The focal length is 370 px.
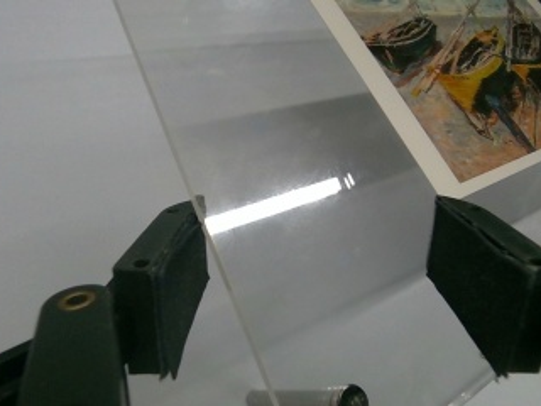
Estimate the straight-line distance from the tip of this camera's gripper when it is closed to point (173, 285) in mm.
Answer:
50

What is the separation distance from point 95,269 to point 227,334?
59mm

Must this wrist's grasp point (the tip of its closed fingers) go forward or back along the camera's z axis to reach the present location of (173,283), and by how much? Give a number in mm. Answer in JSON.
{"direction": "back", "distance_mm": 36}

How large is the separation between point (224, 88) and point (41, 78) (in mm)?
101

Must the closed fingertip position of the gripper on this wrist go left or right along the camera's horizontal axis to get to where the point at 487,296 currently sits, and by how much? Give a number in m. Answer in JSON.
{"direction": "right", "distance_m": 0.034}

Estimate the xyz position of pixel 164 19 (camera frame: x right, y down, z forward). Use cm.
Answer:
(-7.6, -13.2, 26.2)

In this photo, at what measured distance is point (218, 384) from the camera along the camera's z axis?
0.441 feet

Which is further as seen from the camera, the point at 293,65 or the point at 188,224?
the point at 293,65

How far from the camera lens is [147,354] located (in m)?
0.072

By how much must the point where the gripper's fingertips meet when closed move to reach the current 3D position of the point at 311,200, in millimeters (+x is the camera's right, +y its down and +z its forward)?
(9, -8, 84)

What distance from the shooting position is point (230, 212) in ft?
0.593

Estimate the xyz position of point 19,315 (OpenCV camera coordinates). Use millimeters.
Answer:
(-91, 41, 133)

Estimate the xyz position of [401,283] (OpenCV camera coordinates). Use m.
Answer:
(0.065, 0.040, 0.179)

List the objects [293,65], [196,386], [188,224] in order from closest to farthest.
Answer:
[188,224], [196,386], [293,65]

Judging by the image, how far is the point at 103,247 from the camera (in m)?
0.155

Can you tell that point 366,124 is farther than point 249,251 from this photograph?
Yes

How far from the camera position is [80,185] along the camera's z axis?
0.170 metres

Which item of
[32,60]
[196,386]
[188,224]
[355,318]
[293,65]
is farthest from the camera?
[293,65]

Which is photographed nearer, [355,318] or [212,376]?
[212,376]

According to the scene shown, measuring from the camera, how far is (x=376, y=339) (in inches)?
6.23

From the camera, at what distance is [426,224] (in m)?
0.207

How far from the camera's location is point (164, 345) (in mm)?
72

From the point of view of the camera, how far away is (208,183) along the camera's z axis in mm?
188

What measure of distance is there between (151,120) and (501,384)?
21.5cm

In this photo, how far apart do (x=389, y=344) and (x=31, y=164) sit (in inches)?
7.15

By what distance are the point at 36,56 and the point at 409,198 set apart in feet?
0.761

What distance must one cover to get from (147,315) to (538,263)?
75 millimetres
